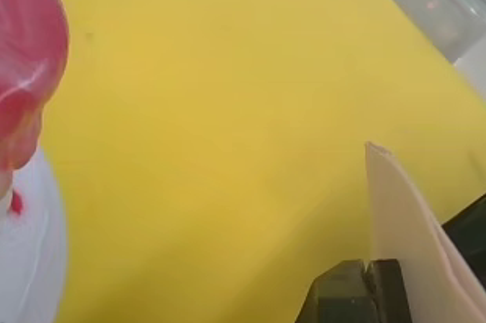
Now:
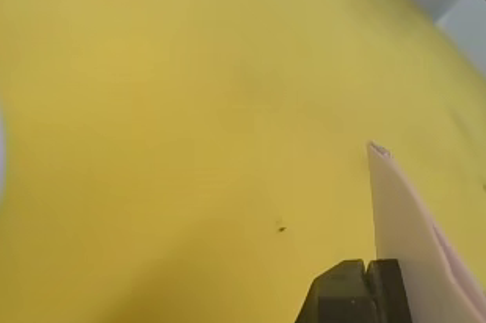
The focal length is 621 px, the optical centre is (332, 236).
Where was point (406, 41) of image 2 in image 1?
[426, 87]
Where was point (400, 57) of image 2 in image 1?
[420, 104]
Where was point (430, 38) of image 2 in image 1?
[448, 81]
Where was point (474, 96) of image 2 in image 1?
out of view
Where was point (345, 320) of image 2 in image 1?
on the gripper
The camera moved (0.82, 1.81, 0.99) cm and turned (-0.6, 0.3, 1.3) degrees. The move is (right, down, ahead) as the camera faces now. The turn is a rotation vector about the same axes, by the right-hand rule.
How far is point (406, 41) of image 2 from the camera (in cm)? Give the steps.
In image 1: (426, 87)
Lens distortion: small
With the camera's turn undone = (426, 87) rotated by (0.6, -0.3, -1.3) degrees = (419, 78)
Disparity in y = 78 − 41 = 37 px
Pixels from centre = 78 − 236 = -158 px
Depth = (focal length × move down − pixels from centre × move ahead) / disparity = (621 × 1.81 − (-158) × 0.99) / 37 = (1124.01 − (-156.42)) / 37 = 1280.43 / 37 = 34.6 cm
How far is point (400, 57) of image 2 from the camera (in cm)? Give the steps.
In image 1: (420, 104)
Lens distortion: small
With the camera's turn undone = (420, 104) rotated by (0.6, -0.3, -1.3) degrees = (414, 95)
Disparity in y = 95 − 57 = 38 px
Pixels from centre = 95 − 236 = -141 px
Depth = (focal length × move down − pixels from centre × move ahead) / disparity = (621 × 1.81 − (-141) × 0.99) / 38 = (1124.01 − (-139.59)) / 38 = 1263.6 / 38 = 33.3 cm
